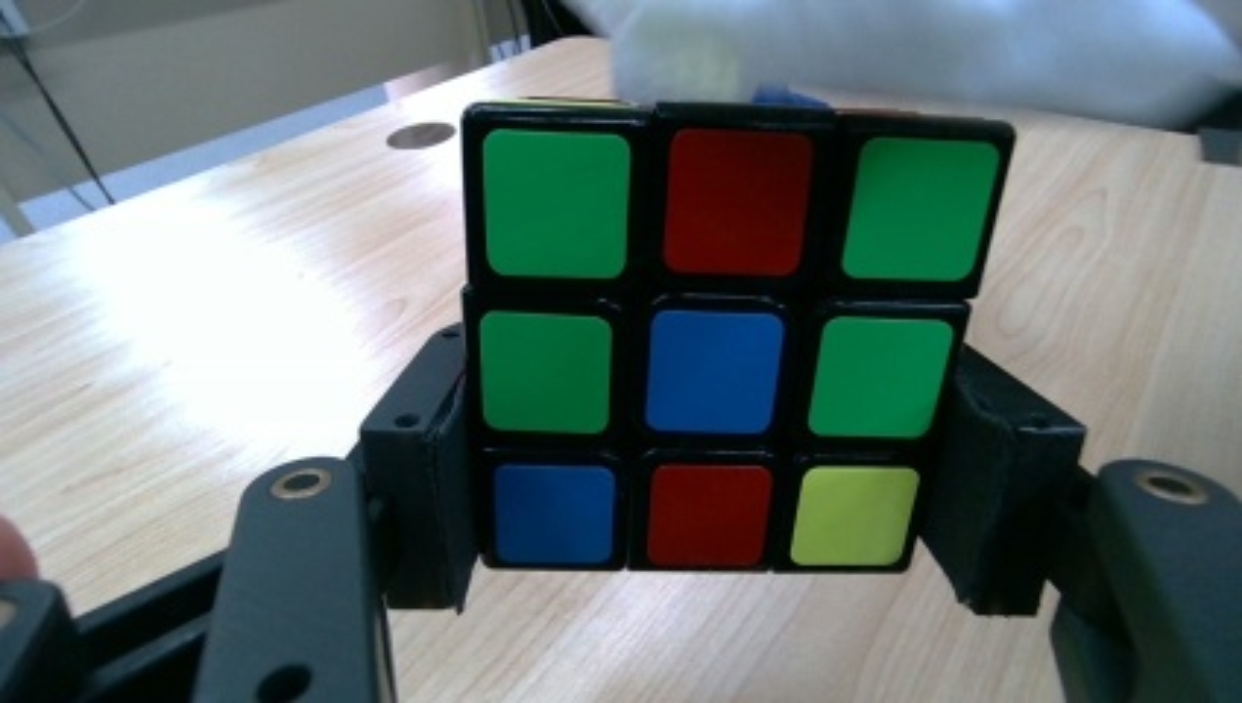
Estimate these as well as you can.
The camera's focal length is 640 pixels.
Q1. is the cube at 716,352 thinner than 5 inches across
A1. yes

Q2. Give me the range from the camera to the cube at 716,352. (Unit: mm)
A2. 79 millimeters

